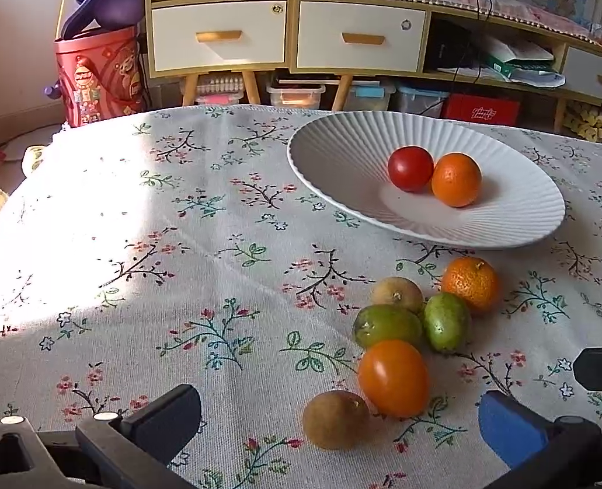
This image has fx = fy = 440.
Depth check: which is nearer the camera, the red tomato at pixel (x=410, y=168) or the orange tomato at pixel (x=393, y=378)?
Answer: Closer: the orange tomato
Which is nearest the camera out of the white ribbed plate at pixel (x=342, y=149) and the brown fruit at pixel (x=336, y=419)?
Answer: The brown fruit is in front.
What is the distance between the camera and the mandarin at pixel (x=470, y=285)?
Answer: Around 22.9 centimetres.
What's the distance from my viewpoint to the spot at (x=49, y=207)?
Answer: 30.8 centimetres from the camera.
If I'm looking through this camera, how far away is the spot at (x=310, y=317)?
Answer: It's about 23.3 centimetres away.
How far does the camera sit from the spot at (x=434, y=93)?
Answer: I'd say 130.3 centimetres.
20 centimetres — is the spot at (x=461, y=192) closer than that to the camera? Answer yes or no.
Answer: No
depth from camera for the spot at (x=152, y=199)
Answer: 32.4 centimetres or so.
